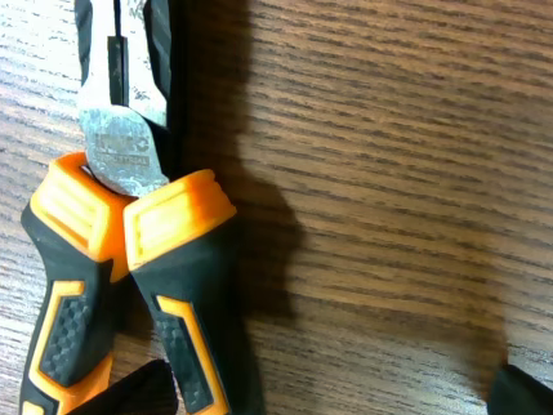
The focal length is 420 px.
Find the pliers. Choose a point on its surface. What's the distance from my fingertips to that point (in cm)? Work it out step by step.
Where the fingertips would meet: pixel (331, 384), depth ~ 9.5 cm
Pliers: pixel (123, 226), depth ~ 7.9 cm
Forward = object depth - fingertip depth = 7.9 - 9.5 = -1.6 cm
Right of the fingertips ~ -3.9 cm
Down from the fingertips ~ -3.6 cm
Distance = sqrt(forward**2 + right**2 + down**2) = sqrt((-1.6)**2 + (-3.9)**2 + (-3.6)**2) = 5.5 cm
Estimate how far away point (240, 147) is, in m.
0.09
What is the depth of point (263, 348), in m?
0.10
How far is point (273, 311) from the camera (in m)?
0.10
